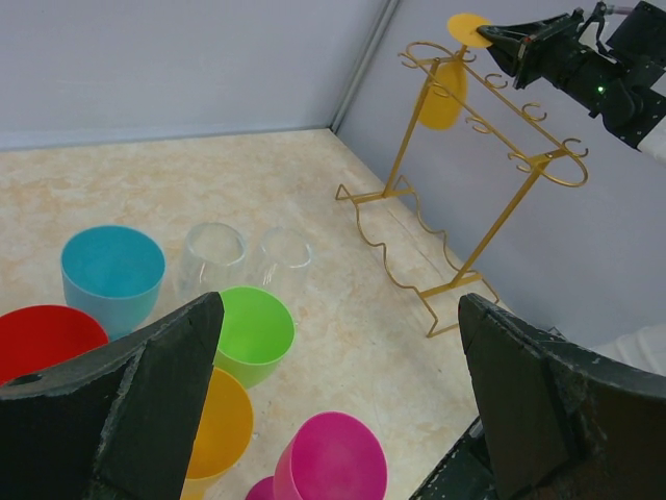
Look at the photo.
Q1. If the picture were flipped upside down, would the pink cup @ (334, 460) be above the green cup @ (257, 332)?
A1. yes

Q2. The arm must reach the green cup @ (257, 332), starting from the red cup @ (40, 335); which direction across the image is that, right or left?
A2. right

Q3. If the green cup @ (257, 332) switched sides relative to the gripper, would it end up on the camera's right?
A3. yes

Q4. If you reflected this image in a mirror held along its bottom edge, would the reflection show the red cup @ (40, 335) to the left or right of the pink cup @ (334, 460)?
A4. left

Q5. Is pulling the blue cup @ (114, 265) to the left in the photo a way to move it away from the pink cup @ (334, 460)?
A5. yes

